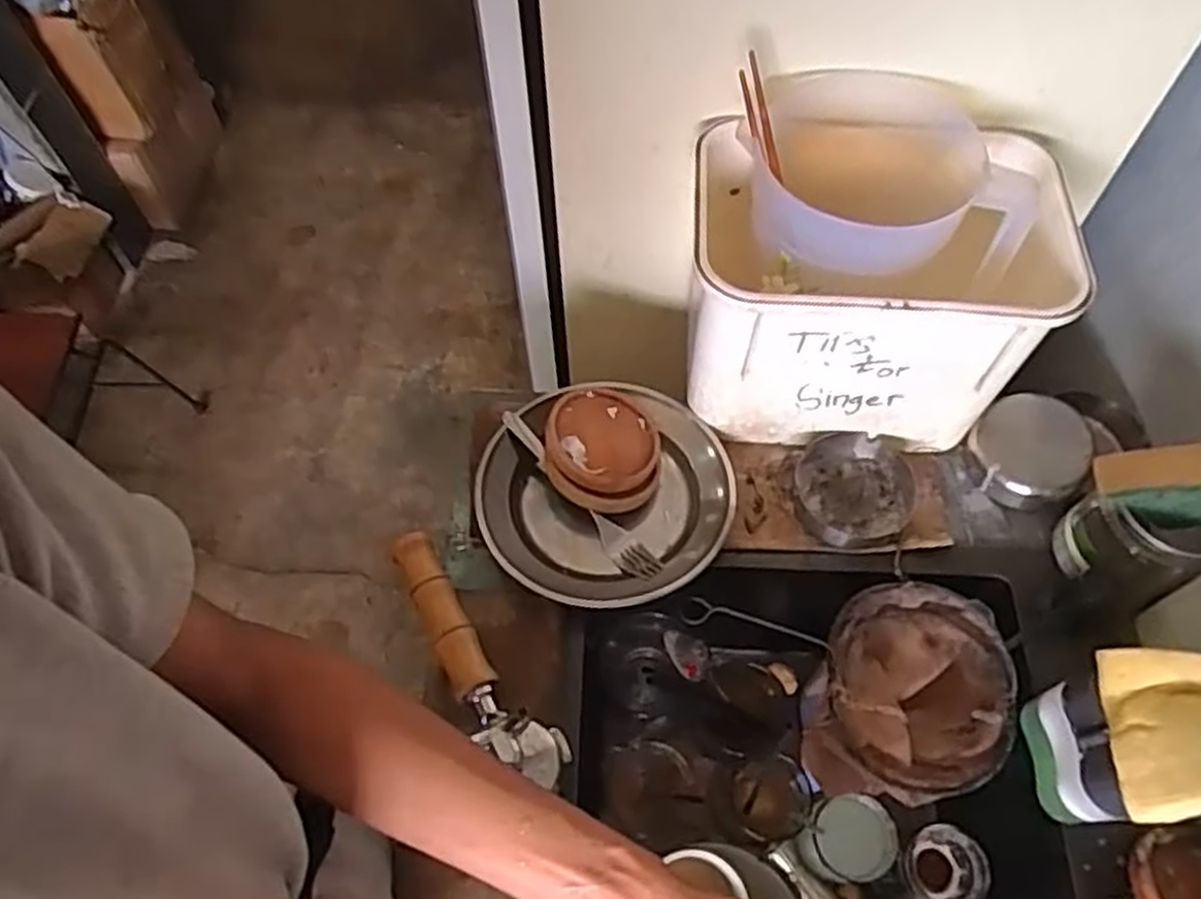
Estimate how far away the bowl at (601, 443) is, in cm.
70.7
